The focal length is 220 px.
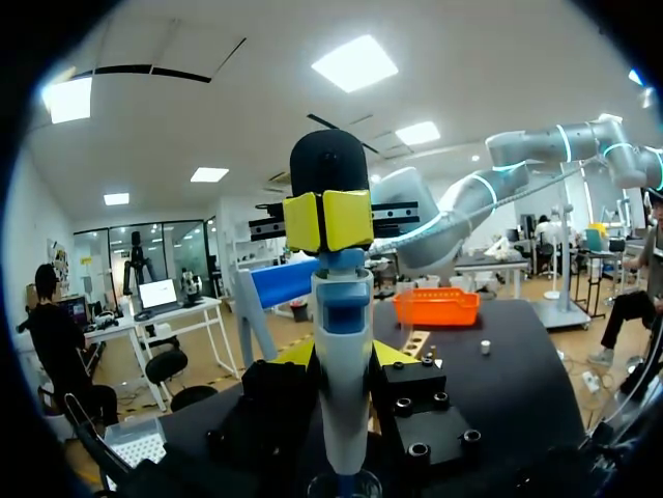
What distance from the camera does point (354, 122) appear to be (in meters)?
2.487

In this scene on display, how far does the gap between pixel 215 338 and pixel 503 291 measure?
439.5 centimetres

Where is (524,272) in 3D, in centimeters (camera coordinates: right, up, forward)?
(382.0, -26.6, 342.9)

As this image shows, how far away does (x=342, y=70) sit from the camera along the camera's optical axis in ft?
4.517

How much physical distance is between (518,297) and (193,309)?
272.8cm

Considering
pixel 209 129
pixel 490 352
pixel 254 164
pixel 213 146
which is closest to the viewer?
pixel 490 352

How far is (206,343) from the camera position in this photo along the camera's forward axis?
2426 millimetres

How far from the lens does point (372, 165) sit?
407.5 centimetres

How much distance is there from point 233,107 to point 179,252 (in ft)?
14.401

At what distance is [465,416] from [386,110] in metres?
2.916

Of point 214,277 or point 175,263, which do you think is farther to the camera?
point 214,277

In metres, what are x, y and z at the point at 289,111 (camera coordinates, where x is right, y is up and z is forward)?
(-0.594, 1.679, 2.039)

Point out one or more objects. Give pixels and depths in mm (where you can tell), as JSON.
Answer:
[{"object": "pipette", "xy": [342, 363], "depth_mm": 91}, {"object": "beaker", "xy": [342, 486]}]

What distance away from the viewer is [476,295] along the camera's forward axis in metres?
0.668

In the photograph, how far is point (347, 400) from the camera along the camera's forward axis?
0.309 feet

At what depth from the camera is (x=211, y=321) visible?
59.95 inches

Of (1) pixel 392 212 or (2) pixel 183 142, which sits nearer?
(1) pixel 392 212

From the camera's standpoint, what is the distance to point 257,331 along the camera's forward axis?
1.046 feet
